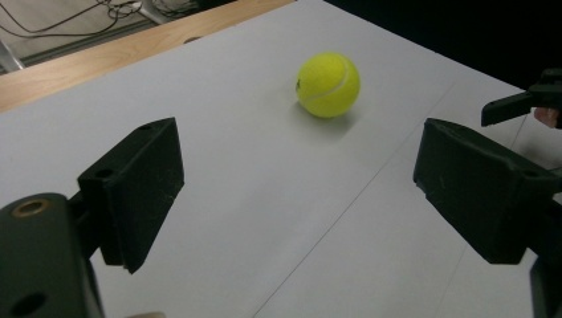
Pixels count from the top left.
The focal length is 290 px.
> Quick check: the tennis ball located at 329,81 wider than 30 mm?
Yep.
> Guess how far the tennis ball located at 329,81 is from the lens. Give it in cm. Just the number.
27.4
